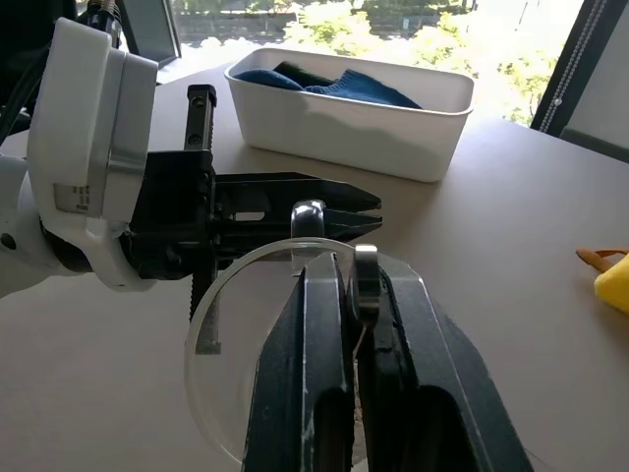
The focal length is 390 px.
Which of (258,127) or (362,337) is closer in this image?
(362,337)

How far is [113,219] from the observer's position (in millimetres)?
133

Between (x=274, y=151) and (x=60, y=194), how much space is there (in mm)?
371

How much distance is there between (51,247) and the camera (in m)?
0.167

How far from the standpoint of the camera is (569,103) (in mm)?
615

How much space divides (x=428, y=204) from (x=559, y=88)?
1.355 ft

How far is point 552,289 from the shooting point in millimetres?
319

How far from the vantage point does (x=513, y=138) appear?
49.9 centimetres

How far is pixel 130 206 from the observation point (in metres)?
0.128

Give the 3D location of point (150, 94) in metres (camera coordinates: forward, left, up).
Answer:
(0.118, 0.049, 0.045)

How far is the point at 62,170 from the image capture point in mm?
108

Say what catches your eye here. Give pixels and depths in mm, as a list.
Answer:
- spoon [364, 270]: 72 mm

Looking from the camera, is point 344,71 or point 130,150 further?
point 344,71

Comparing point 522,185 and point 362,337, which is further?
point 522,185

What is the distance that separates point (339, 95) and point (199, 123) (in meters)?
0.278

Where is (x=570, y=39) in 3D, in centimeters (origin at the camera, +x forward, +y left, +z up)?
(59.6, -40.4, 31.3)

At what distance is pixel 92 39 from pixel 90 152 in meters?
0.031

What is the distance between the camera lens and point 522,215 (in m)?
0.388
